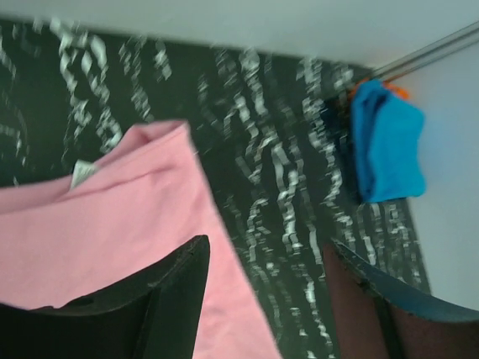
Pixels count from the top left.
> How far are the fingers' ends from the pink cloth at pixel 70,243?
From the end effector fingertips to the pink cloth at pixel 70,243 it is 19 centimetres.
